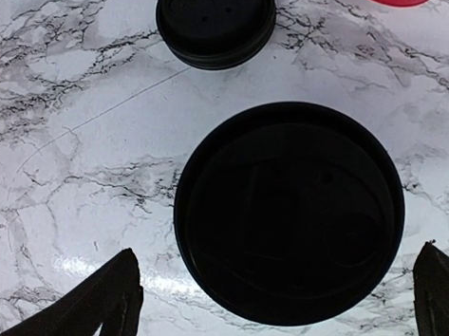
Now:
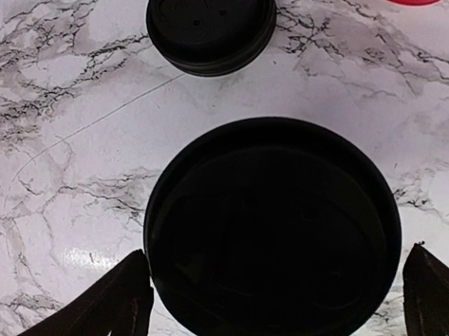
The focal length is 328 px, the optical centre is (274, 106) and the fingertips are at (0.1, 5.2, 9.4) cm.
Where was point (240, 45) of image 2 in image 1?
[244, 39]
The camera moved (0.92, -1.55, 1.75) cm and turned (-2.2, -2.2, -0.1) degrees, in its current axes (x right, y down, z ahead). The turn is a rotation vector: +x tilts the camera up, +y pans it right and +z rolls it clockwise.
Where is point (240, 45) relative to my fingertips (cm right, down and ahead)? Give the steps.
Same point in image 1: (244, 39)
Lens distortion: small
With the camera's turn undone = (244, 39) rotated by (2.2, 2.2, 0.1) degrees = (257, 26)
Shift in y = 26 − 45 = -19 px
Pixels from centre = 26 − 106 = -80 px
Depth = (focal length × move down − pixels from centre × move ahead) ÷ shift = (328 × (-1.55) − (-80) × 1.75) ÷ (-19) = (-508.4 − (-140)) ÷ (-19) = -368.4 ÷ (-19) = 19.4 cm
Right of the camera = (x − centre x) × depth ÷ focal length = (240 − 274) × 19.4 ÷ 328 = -2.0 cm
Down from the camera = (y − centre y) × depth ÷ focal length = (45 − 106) × 19.4 ÷ 328 = -3.6 cm
From the fingertips = (right, down, depth) − fingertips = (-2.0, -3.6, 19.4) − (0.1, 5.2, 9.4) = (-2.1, -8.8, 10.0) cm
Would the fingertips close on that exact spot? no
